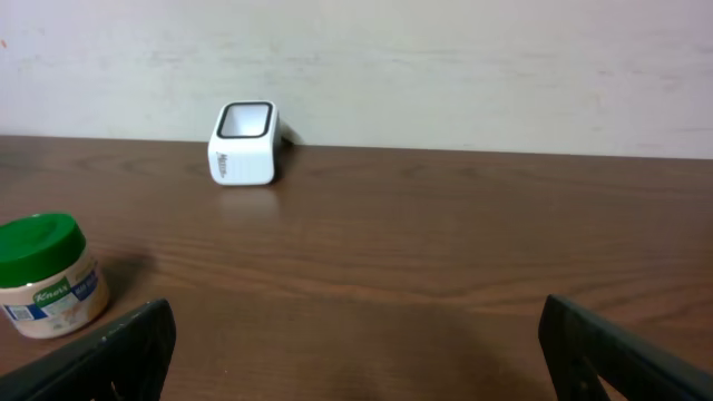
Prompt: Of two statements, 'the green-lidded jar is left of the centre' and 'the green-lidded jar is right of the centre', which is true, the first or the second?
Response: the first

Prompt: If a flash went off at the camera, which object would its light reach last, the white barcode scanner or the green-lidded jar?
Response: the white barcode scanner

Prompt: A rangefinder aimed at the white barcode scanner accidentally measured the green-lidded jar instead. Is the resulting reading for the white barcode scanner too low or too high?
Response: too low

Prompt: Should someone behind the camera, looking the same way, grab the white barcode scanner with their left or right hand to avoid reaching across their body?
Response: left

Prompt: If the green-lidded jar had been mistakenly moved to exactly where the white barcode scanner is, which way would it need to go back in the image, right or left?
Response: left

